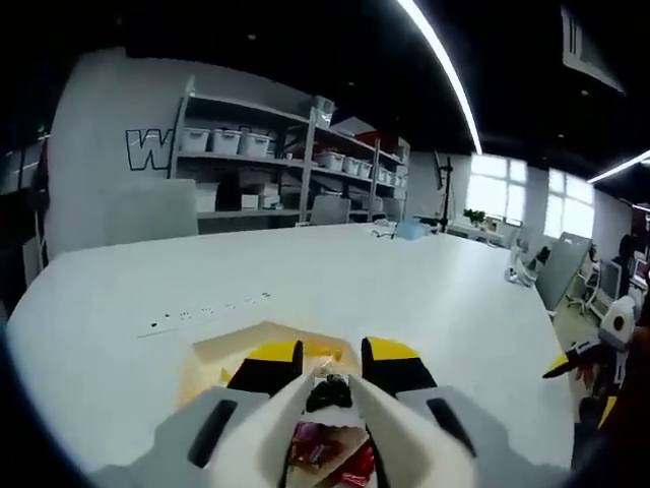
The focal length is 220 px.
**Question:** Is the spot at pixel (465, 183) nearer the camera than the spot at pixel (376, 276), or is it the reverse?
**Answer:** The spot at pixel (376, 276)

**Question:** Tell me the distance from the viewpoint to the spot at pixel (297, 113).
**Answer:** 2.47 m

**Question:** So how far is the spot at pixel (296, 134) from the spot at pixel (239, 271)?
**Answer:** 2.75 m

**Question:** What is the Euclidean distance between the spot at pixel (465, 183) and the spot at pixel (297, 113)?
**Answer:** 4.34 m

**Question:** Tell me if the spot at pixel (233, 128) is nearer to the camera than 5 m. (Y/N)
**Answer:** Y

